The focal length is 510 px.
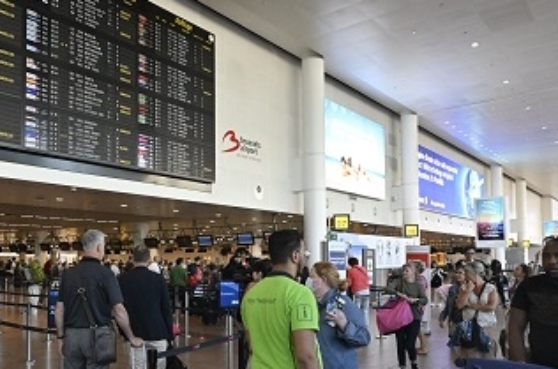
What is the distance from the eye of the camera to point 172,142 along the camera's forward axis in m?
10.7

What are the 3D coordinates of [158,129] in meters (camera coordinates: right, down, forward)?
(-2.50, -1.11, 10.32)

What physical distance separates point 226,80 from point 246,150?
5.96ft

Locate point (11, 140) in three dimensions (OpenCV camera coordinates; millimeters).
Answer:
(-4207, -709, 7543)

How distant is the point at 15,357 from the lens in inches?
299

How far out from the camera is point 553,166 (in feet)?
113

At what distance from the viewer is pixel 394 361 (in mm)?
8194

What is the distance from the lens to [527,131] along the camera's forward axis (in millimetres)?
25604

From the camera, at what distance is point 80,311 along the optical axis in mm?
3787

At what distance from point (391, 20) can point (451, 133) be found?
517 inches

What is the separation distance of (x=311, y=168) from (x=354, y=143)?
354 cm

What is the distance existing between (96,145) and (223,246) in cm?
2103

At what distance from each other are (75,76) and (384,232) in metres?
18.1

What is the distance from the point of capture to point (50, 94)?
322 inches

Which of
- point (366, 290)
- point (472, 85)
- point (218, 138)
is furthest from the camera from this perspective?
point (472, 85)

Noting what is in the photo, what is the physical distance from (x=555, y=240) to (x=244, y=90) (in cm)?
1104

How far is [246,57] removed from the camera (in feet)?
45.8

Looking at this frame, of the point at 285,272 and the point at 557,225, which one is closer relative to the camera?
the point at 285,272

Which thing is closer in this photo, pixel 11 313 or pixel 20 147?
pixel 20 147

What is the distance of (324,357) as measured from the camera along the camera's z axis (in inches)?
134

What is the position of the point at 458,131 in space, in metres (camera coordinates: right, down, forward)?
(7.97, -2.26, 25.53)

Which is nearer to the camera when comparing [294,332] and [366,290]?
[294,332]

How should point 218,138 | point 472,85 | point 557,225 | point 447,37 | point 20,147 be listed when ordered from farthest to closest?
point 557,225, point 472,85, point 447,37, point 218,138, point 20,147
